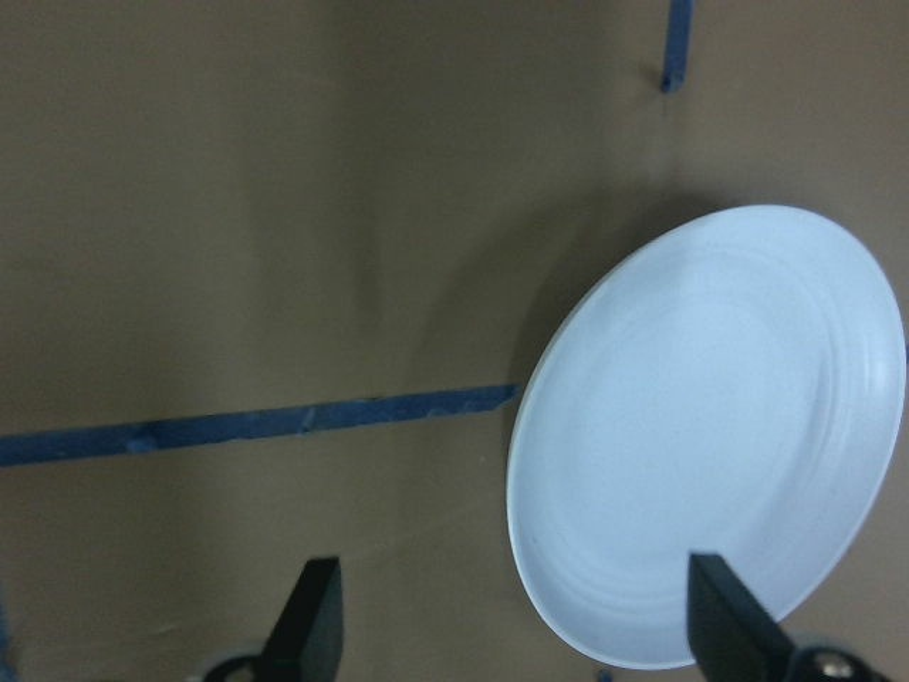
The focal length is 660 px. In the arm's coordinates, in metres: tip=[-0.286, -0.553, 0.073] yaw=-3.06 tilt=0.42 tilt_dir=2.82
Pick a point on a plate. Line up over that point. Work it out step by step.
Plate: pixel (712, 405)
Spot straight below the gripper: (398, 440)
Gap right in the picture ≈ 0.143 m
Gap up in the picture ≈ -0.010 m (as if seen from straight overhead; perspective puts the point's pixel above the landing spot)
Picture right, in the arm's axes = (cos(yaw), sin(yaw)) = (cos(-3.06), sin(-3.06)) = (-0.997, -0.082)
Picture up, in the arm's axes = (-sin(yaw), cos(yaw)) = (0.082, -0.997)
Move = gap right × picture right + gap up × picture up = 0.143 × (-0.997, -0.082) + (-0.010) × (0.082, -0.997) = (-0.143, -0.002) m
New position = tip + move = (-0.286, -0.553) + (-0.143, -0.002) = (-0.429, -0.555) m
Length of the move = √((-0.143)² + (-0.002)²) = 0.143 m
Lined up before the move (within 0.02 m)? 0.143 ≥ 0.02, so no
